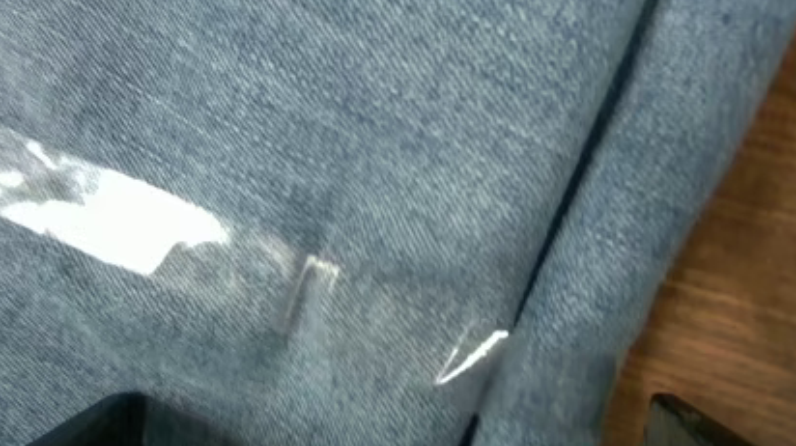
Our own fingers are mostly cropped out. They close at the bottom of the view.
Prompt: Give the sideways, vertical and forward/back distances from the fingertips to the blue garment at 304,51. Answer in cm. Count right and up and forward as positive.
Response: -1, +5, +2

